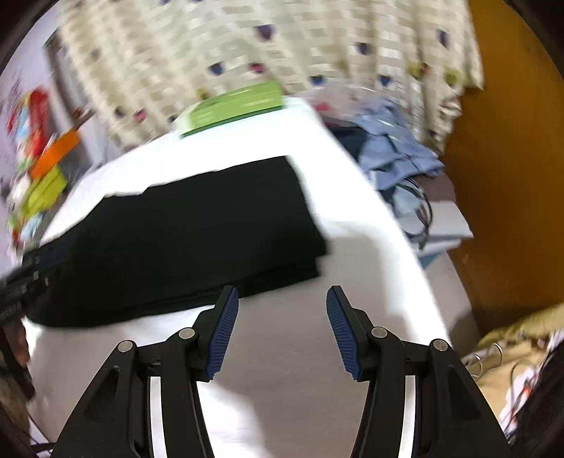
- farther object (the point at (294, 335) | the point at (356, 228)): The point at (356, 228)
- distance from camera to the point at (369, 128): 46.1 centimeters
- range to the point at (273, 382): 10.6 centimeters
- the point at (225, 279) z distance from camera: 15.5 centimeters
